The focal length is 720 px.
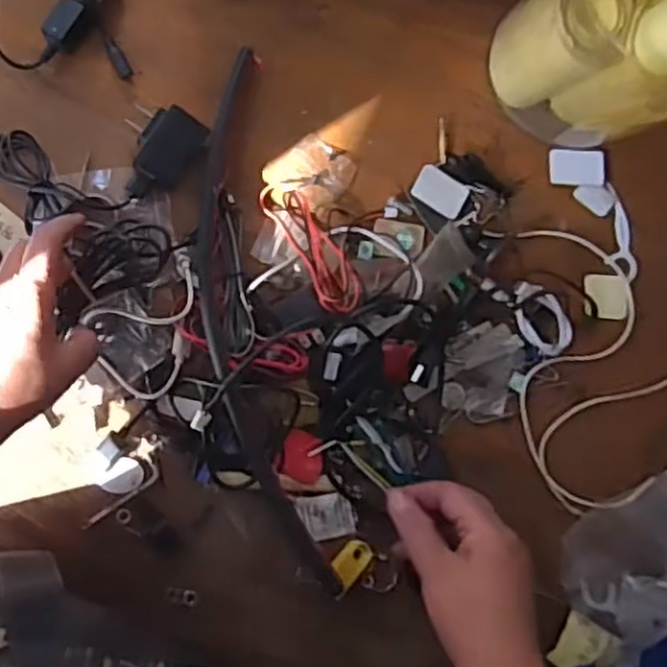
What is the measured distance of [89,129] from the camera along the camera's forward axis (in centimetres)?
47.3

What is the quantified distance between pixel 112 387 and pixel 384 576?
0.722ft

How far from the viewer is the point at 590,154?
1.839 feet

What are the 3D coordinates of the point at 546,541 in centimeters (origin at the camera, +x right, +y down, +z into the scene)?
(13.0, 13.3, 55.1)

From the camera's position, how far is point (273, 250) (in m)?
0.50

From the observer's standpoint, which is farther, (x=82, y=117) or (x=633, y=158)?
(x=633, y=158)

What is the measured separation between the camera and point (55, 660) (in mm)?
339

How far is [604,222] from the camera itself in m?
0.57

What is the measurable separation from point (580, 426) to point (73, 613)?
0.36m

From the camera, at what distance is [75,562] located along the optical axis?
0.47 m

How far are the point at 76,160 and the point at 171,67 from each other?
0.10 m

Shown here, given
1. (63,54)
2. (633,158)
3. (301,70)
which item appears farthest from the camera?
(633,158)

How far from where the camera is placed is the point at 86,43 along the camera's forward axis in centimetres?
46.8

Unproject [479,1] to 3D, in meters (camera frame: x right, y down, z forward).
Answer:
(0.104, -0.251, 0.555)

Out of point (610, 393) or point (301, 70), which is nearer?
point (301, 70)

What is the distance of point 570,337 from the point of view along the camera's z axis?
1.840 ft

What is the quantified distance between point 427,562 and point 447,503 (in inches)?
1.59

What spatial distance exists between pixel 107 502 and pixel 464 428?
0.816 feet

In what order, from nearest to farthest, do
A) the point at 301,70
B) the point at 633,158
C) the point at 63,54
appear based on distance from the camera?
the point at 63,54
the point at 301,70
the point at 633,158

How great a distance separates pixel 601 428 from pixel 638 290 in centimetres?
10.2

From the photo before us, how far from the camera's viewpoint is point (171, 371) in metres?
0.48

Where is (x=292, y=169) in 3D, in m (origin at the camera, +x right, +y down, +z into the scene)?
(-0.033, -0.118, 0.512)

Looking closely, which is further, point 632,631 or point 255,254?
point 632,631
